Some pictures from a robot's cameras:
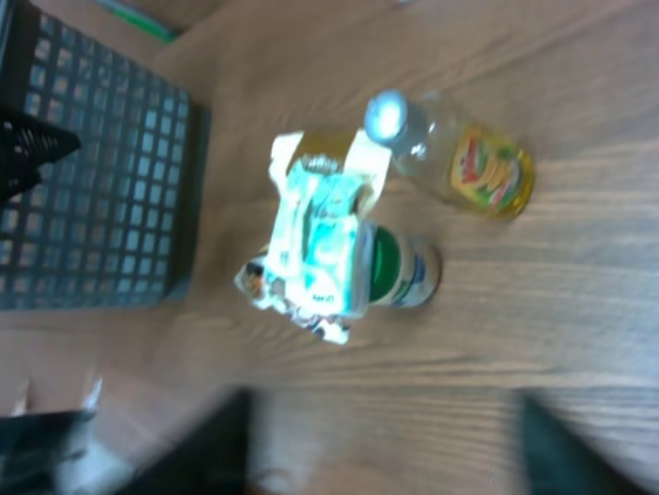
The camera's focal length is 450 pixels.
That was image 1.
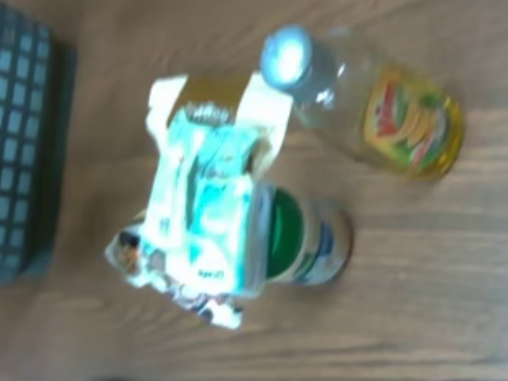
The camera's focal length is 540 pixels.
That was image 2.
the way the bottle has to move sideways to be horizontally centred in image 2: left.
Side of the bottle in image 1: right.
